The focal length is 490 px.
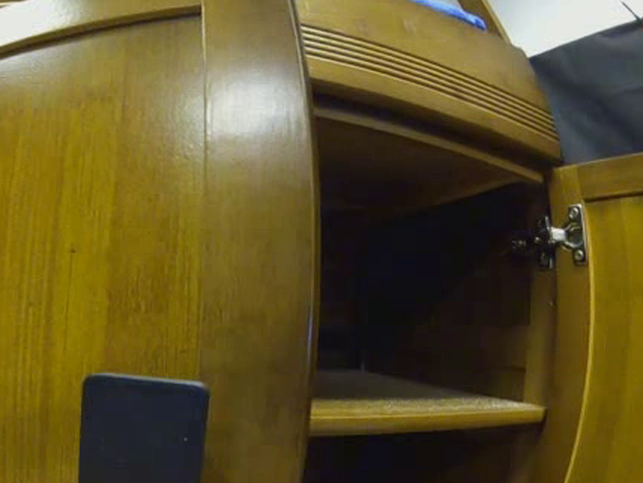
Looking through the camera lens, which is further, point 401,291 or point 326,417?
point 401,291

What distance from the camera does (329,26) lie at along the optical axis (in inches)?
12.55

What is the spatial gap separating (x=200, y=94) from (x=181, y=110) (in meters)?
0.010

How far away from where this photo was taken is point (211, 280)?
15.3cm

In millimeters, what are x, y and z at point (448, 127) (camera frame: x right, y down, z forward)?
(100, -97, 344)

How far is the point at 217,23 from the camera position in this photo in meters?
0.170

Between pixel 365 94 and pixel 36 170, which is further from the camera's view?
pixel 365 94

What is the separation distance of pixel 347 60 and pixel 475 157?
121 mm

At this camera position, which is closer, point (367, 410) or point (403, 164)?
point (367, 410)

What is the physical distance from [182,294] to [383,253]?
496 millimetres

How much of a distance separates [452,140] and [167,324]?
0.911 ft

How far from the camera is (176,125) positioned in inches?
6.59

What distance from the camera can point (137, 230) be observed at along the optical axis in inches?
6.26

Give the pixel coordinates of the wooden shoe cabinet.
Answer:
(413, 66)

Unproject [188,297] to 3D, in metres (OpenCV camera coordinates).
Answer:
(-0.043, 0.021, 0.152)

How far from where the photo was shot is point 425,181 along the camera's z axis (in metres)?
0.437

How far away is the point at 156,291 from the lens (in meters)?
0.154

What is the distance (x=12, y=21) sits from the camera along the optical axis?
176 mm
